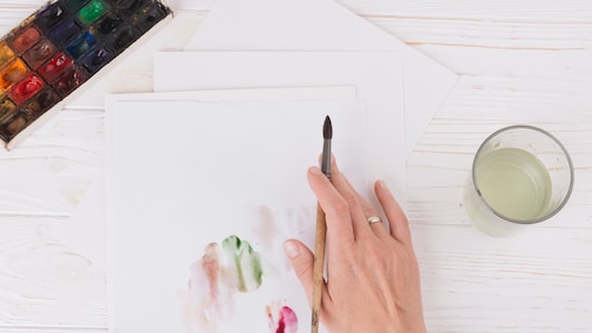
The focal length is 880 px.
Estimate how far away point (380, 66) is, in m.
0.725
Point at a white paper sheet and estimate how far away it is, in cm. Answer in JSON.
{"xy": [156, 269], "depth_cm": 70.2}
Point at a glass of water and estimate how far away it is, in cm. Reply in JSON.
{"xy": [518, 179], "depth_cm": 69.5}
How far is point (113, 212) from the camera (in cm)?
70.8
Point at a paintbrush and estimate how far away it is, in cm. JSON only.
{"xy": [320, 226], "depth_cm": 67.4}
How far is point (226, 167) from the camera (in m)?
0.710
